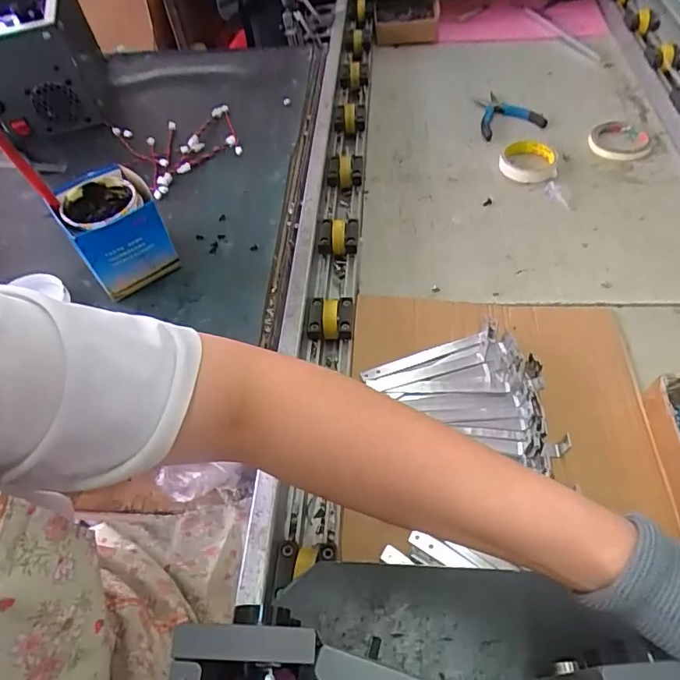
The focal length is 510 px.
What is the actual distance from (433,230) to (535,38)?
0.62 meters

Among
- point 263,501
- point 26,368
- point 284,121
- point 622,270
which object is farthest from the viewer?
point 284,121

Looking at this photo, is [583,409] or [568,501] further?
[583,409]

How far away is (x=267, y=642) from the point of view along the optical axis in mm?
243

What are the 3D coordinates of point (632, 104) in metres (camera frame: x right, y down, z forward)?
(0.516, -0.415, 0.895)

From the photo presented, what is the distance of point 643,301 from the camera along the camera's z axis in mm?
643

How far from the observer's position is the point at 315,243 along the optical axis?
0.67 metres

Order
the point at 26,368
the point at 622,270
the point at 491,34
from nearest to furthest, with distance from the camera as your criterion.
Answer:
the point at 26,368 < the point at 622,270 < the point at 491,34

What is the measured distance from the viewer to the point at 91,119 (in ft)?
2.60

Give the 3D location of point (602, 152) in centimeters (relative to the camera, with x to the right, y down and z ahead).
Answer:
(43.2, -30.9, 83.6)

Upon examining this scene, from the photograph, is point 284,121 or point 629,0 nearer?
point 284,121

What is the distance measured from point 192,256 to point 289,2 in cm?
50.6

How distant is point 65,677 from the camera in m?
0.26

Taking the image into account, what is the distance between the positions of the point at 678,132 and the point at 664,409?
577 millimetres

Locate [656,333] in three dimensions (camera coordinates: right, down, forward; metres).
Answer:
(0.383, -0.008, 0.613)

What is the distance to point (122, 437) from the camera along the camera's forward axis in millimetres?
260

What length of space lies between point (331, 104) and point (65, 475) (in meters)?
0.69

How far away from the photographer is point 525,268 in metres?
0.69

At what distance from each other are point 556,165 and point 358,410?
0.68 meters

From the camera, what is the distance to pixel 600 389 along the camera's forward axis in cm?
59.0

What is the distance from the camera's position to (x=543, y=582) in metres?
0.39

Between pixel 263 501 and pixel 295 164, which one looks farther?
pixel 295 164

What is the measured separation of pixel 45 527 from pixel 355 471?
0.535ft
